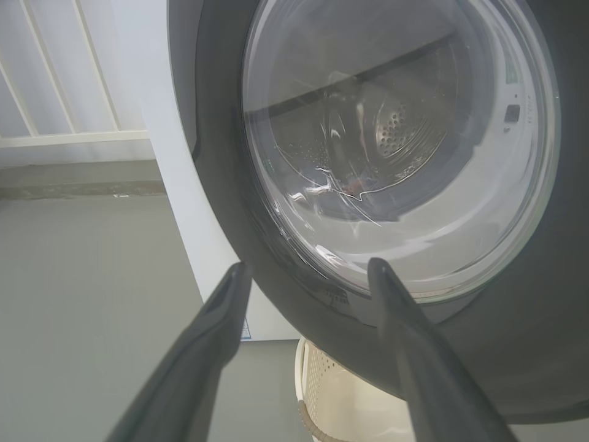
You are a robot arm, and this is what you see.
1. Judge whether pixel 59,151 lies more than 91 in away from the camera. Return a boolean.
False
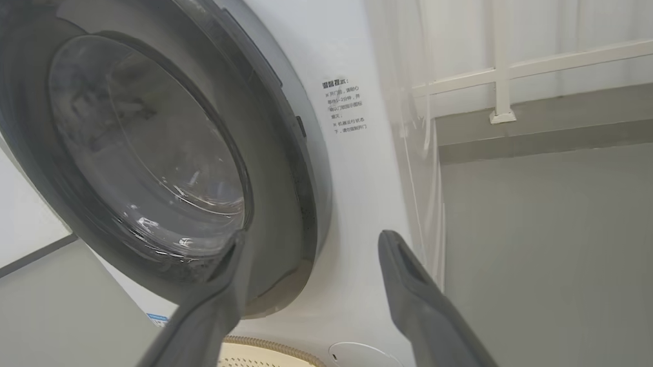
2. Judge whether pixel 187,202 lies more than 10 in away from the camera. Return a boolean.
True
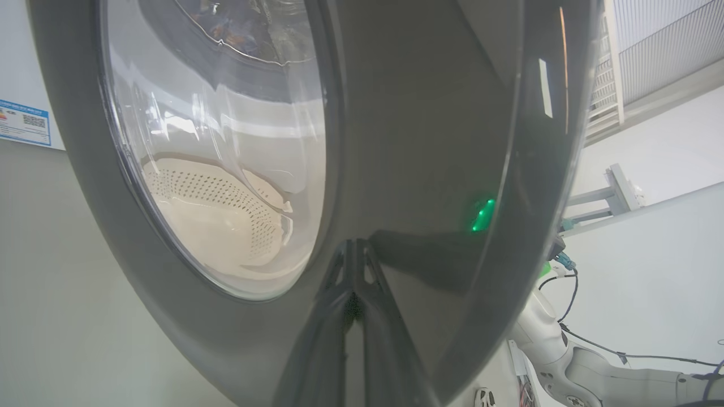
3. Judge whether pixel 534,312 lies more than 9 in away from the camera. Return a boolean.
True
